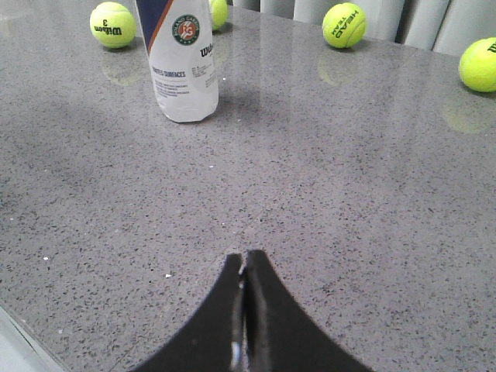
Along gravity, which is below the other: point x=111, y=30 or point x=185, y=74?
It's point x=111, y=30.

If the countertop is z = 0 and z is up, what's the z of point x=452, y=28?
Its height is 3.7 cm.

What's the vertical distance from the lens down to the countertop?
The camera is at 25.0 cm.

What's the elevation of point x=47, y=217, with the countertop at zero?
It's 0.0 cm up.

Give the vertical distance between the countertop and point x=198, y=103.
Its height is 2.6 cm.

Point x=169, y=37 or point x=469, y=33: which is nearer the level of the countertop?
It's point x=469, y=33.

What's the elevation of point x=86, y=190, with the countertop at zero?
It's 0.0 cm up.

